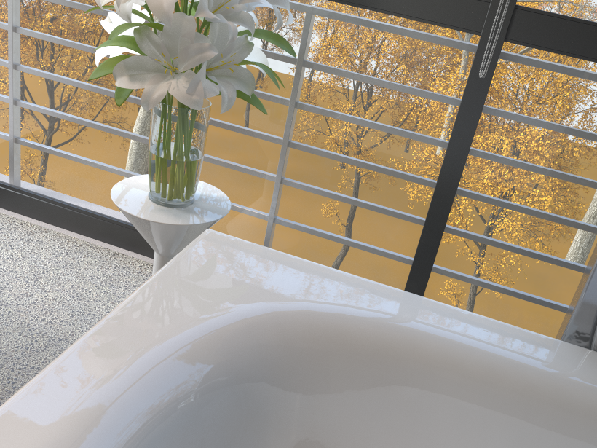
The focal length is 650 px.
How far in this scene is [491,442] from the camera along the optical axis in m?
1.22

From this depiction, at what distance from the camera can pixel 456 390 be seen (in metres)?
1.23

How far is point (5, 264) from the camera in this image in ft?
6.93

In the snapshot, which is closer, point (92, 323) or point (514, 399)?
point (514, 399)

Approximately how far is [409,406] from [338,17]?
14.6 ft

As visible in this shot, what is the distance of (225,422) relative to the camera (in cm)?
113

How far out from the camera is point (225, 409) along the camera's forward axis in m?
1.12

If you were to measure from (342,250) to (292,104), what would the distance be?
5645cm

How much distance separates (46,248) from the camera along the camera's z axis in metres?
2.25

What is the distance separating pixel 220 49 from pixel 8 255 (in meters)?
1.18

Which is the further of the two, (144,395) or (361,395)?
(361,395)

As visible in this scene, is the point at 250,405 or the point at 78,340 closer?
the point at 78,340

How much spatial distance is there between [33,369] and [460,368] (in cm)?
111

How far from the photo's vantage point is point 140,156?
14.9 m

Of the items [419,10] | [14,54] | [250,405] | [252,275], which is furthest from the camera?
[14,54]

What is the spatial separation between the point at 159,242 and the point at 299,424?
0.64 meters

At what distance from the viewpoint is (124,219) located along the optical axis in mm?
6081

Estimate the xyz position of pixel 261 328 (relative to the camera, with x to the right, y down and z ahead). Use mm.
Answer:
(-69, 196, 1204)

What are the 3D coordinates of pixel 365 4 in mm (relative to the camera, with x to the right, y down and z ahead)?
(183, -605, 1785)

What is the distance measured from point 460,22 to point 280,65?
82.5 inches

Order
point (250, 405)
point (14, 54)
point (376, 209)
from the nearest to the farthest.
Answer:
point (250, 405)
point (376, 209)
point (14, 54)

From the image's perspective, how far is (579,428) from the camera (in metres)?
1.18

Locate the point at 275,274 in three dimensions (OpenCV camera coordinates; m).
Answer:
(-0.05, 0.11, 1.36)
